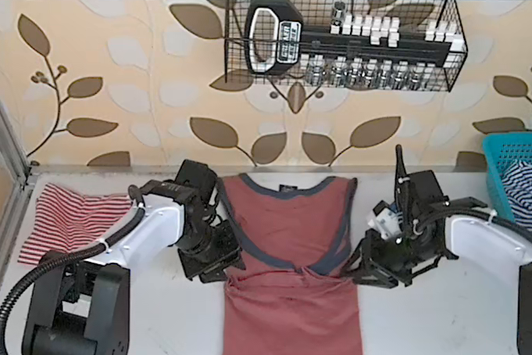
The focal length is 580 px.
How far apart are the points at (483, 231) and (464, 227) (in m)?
0.043
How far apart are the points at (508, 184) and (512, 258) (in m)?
0.556
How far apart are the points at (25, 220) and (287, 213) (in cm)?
52.7
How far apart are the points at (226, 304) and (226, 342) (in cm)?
7.1
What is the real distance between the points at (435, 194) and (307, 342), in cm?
31.9
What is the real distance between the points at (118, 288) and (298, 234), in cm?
59.4
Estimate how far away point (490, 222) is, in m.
0.712
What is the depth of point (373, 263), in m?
0.902
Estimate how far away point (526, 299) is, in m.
0.592
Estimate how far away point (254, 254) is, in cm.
108.0
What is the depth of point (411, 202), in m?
0.879
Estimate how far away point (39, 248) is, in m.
1.062
